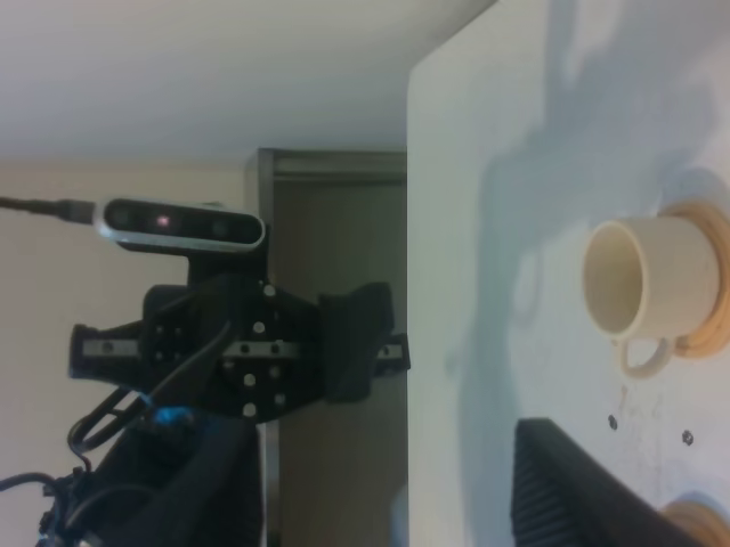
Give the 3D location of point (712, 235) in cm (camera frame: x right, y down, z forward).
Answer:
(15.2, -1.8, 30.9)

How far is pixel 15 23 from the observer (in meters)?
0.584

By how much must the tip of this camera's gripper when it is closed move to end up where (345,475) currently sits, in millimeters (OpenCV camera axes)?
(-37, 275, 938)

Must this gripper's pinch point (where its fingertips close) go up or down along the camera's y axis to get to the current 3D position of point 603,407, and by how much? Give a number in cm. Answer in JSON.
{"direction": "down", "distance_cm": 4.8}

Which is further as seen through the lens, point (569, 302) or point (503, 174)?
point (503, 174)

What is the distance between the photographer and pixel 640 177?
374 mm

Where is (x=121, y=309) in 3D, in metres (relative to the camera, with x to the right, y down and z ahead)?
(-0.368, 0.051, 1.046)

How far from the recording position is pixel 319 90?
2.594ft

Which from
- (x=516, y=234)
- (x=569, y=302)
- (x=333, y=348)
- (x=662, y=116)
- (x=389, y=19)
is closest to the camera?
(x=333, y=348)

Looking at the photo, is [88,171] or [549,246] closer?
[549,246]

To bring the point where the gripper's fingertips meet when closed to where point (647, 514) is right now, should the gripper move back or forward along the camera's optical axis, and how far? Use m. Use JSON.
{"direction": "back", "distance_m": 0.033}

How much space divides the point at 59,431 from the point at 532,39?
0.867 metres

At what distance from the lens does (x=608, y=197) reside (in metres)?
0.405

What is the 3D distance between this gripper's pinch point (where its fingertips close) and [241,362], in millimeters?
187

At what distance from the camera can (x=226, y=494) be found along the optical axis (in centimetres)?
9.3

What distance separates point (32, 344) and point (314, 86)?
581 millimetres

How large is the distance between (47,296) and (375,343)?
874 millimetres

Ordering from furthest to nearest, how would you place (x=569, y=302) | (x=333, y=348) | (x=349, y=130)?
(x=349, y=130) > (x=569, y=302) > (x=333, y=348)

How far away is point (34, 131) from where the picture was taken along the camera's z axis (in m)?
0.892

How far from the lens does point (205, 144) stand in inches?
39.11

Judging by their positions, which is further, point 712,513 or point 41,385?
point 41,385

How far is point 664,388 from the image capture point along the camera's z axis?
35.4cm

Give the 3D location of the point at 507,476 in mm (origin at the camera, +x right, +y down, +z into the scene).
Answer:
(108, 157, 543)

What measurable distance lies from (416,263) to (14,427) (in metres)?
0.657

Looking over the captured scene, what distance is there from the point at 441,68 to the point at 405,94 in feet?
0.461

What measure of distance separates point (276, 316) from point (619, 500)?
0.748 ft

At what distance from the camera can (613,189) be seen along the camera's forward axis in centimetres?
40.0
